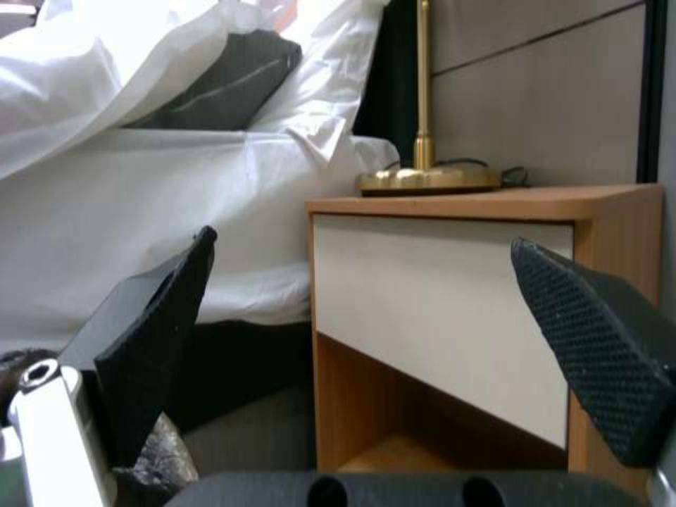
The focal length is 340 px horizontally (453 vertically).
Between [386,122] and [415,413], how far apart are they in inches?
19.69

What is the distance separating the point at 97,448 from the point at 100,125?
1.414 feet

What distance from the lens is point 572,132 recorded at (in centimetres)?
52.8

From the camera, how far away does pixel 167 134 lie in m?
0.469

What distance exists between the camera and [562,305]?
95 millimetres

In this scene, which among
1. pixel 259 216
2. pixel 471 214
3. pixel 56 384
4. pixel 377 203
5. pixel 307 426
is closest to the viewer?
pixel 56 384

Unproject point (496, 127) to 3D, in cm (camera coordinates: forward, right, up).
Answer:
(62.1, 28.9, 17.2)

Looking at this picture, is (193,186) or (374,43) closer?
(193,186)

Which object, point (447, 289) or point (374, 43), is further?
point (374, 43)

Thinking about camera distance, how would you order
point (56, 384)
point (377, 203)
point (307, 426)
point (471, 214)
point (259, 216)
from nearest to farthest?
point (56, 384) < point (471, 214) < point (377, 203) < point (259, 216) < point (307, 426)

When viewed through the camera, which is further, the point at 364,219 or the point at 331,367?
the point at 331,367

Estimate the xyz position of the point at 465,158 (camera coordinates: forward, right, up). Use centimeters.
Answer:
(68.2, 25.3, 14.2)

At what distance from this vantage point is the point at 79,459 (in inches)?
2.20

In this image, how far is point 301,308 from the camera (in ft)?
1.934

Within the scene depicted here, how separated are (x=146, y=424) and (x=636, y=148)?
61.6cm

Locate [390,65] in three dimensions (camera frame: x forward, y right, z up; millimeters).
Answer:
(772, 117, 318)

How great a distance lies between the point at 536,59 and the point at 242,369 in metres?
0.623

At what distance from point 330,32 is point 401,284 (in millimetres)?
441

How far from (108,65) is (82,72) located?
31mm

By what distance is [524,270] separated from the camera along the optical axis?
11.5cm

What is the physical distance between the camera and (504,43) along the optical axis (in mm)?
589

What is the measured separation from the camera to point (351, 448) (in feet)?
2.124

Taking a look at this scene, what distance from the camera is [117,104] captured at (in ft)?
1.349
